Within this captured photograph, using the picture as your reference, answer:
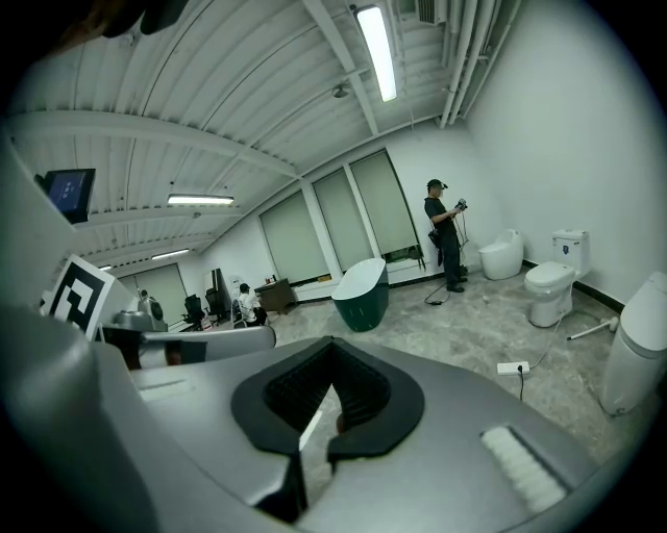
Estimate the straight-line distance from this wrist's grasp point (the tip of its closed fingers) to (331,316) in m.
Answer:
2.523

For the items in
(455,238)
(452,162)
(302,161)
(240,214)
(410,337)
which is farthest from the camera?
(240,214)

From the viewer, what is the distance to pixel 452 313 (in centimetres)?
142.3

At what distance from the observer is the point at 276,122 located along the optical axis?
1.481 meters

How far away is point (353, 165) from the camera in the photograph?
2.727 meters

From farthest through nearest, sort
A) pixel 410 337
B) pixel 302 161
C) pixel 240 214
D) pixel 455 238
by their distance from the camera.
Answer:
pixel 240 214 → pixel 302 161 → pixel 455 238 → pixel 410 337

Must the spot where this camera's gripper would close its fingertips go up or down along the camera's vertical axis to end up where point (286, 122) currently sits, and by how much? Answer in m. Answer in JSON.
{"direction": "up", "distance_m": 1.842}

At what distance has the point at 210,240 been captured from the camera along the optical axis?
419.3cm

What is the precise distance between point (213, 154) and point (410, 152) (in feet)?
9.854

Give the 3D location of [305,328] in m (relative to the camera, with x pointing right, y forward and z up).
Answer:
(-0.436, 2.343, -1.053)

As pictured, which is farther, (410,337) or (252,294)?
(252,294)

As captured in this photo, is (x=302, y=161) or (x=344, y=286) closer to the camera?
(x=344, y=286)

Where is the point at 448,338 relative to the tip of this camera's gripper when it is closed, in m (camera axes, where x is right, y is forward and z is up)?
(1.024, 1.025, -0.633)

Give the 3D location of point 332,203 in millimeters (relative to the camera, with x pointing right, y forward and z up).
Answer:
(-14, 3043, 1162)

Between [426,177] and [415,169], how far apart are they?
0.238 m

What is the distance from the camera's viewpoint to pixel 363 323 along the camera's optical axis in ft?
5.662

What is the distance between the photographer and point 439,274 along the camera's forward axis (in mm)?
2410

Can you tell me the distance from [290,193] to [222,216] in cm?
161.2

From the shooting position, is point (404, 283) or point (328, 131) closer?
point (328, 131)

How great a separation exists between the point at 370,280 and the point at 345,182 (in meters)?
1.906

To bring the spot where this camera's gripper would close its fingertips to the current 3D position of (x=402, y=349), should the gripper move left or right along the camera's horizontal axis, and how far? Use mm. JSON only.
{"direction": "right", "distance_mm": 636}

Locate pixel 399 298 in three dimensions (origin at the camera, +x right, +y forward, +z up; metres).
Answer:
(1.017, 2.292, -0.568)

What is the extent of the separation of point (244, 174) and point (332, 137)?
1.618 meters

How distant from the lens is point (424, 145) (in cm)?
208.0

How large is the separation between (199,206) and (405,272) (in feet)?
13.657

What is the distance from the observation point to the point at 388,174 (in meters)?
2.542

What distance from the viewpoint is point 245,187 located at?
2.720m
